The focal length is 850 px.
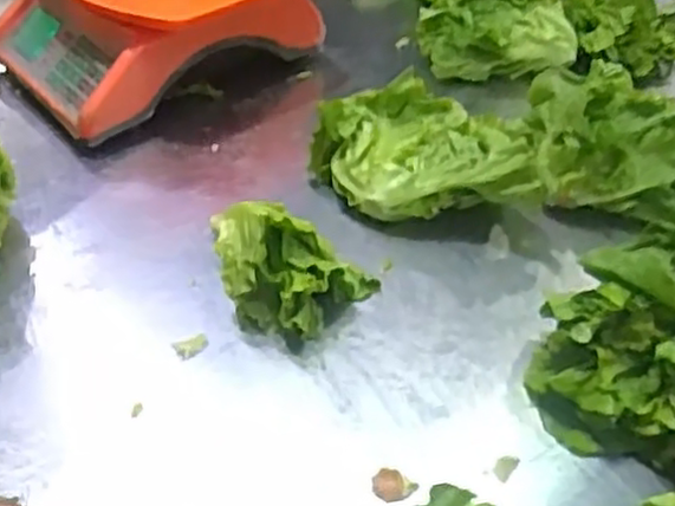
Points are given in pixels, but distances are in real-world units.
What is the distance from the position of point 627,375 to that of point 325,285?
0.20 metres

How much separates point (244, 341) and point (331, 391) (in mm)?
76

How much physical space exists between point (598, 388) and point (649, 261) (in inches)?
3.34

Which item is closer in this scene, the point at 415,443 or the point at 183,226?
the point at 415,443

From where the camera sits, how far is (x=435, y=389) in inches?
24.26

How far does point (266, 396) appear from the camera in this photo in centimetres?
60.7

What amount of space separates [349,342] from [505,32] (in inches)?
15.76

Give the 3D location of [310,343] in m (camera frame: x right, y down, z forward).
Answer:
(-0.022, 0.065, 0.640)

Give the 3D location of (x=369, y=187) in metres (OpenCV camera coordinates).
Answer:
(0.025, -0.056, 0.726)

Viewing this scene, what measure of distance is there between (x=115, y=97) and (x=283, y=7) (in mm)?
196

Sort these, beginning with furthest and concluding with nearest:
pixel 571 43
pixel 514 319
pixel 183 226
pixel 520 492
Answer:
pixel 571 43, pixel 183 226, pixel 514 319, pixel 520 492

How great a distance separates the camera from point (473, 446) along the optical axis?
58.4 centimetres

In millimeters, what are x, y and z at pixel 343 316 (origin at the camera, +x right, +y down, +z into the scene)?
(2, 46, 660)

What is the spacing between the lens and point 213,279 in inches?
26.96

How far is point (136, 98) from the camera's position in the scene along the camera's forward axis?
79.8 cm

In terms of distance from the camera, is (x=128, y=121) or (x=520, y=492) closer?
(x=520, y=492)

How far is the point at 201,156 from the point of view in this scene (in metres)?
0.81

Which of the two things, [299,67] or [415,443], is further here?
[299,67]

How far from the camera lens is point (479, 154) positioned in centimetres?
73.3

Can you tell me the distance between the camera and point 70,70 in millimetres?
823

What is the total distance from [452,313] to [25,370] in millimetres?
316

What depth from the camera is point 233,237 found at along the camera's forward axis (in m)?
0.69

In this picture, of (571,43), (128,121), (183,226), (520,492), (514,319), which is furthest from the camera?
(571,43)
